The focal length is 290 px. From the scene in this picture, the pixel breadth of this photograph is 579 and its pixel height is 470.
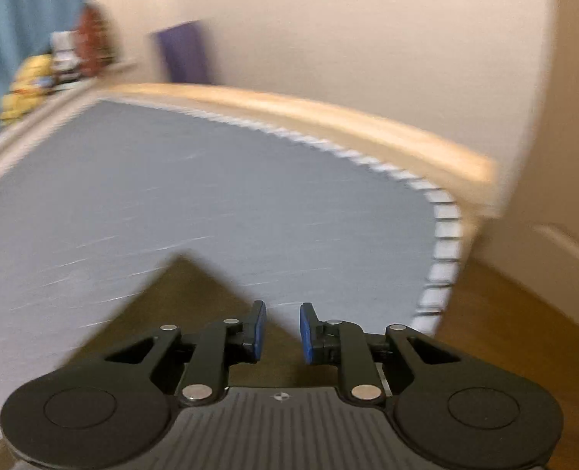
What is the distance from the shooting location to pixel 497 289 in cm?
70.6

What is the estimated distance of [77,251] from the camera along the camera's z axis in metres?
0.362

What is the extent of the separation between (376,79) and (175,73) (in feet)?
2.607

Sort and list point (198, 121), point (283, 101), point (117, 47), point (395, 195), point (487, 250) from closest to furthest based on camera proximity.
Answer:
point (395, 195) → point (283, 101) → point (198, 121) → point (487, 250) → point (117, 47)

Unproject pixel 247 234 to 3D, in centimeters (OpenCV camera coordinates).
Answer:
(-5.0, 0.0, 34.2)

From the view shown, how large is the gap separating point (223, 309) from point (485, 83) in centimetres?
76.3

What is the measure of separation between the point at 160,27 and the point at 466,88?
136.9 cm

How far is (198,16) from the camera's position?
89.9 cm

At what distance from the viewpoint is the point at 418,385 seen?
5.7 centimetres

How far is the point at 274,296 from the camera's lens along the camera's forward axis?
28.0cm

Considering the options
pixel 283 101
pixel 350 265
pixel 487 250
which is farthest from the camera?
pixel 487 250

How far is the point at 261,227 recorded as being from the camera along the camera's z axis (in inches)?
13.68

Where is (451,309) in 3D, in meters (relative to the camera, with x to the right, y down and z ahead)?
(0.455, 0.206, 0.697)

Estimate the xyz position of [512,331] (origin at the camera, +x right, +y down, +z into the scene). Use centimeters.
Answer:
(64.6, 27.3, 60.8)

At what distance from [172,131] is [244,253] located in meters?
0.436

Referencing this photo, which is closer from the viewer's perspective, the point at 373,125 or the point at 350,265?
the point at 350,265

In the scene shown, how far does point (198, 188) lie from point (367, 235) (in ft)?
0.849

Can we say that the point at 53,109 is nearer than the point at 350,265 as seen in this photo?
No

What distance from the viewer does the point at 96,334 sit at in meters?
0.260

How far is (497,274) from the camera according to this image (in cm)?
73.8

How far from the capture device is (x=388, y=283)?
275 millimetres

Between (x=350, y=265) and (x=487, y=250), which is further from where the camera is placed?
(x=487, y=250)

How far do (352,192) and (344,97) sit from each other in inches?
23.61
